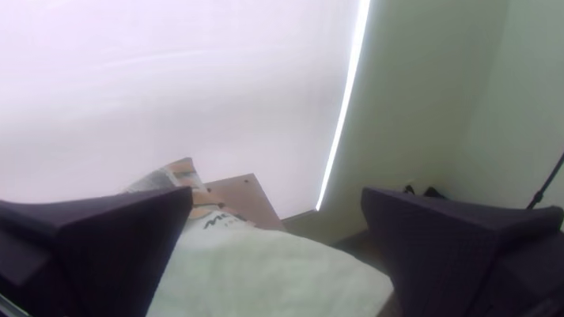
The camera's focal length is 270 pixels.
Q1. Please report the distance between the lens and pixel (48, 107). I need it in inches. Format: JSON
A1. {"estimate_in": 15.2}

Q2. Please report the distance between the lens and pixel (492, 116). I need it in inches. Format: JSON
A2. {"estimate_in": 41.6}

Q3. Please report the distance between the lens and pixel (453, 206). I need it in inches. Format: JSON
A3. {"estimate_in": 2.5}

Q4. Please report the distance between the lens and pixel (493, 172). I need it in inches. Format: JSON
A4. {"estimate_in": 43.9}

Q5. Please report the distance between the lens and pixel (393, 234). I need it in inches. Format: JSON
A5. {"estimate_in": 3.3}

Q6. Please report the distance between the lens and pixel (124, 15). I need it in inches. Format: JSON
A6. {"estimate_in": 14.4}

